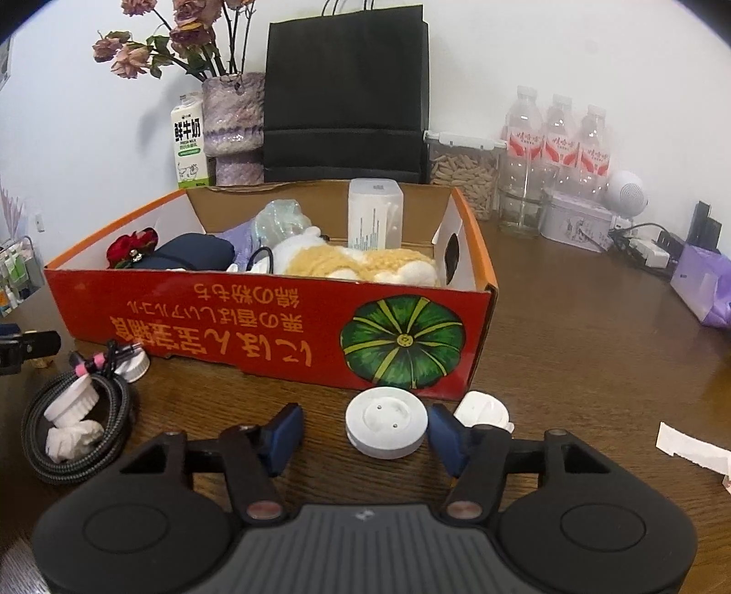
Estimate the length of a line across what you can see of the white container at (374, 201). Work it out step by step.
True size ~ 4.1 cm
Edges: (348, 214), (402, 214)
Size in the image = 402 - 348 = 54 px
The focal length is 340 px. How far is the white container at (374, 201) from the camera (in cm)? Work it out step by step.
Depth = focal length * true size / size in the image = 340 * 4.1 / 54 = 25.8 cm
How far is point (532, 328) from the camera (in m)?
0.244
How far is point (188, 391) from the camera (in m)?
0.184
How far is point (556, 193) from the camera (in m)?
0.410
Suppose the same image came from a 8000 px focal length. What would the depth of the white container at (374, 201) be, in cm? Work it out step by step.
Depth = focal length * true size / size in the image = 8000 * 4.1 / 54 = 607.4 cm
